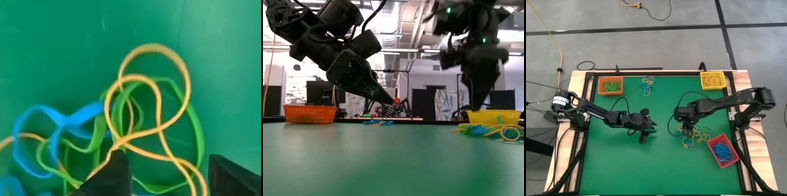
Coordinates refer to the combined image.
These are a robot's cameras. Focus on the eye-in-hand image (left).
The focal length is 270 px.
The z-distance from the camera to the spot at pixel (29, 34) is 14.9 centimetres.
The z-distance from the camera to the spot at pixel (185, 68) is 14.3 centimetres.
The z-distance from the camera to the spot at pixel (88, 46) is 14.7 centimetres.
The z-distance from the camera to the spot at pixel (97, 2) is 14.4 centimetres.
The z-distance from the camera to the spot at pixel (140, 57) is 14.5 centimetres.
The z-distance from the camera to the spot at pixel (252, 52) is 13.9 centimetres.
